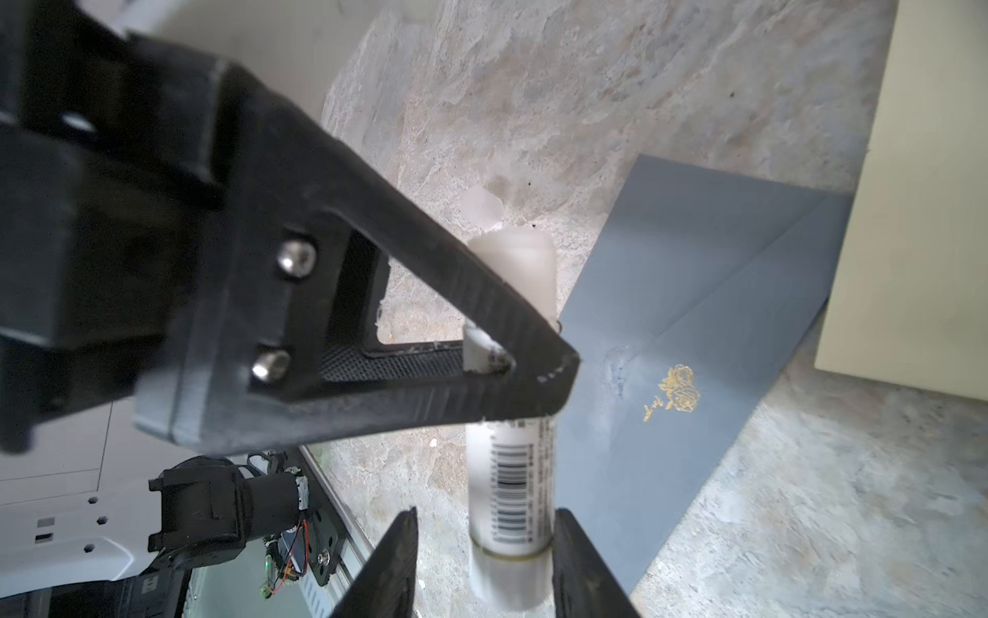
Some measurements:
| the white glue stick @ (508, 482) vertical offset from gripper line, end-effector frame (centimetres) | up by 1.7 |
| the white glue stick @ (508, 482) L-R distance from jaws (centimetres) | right by 0.9 |
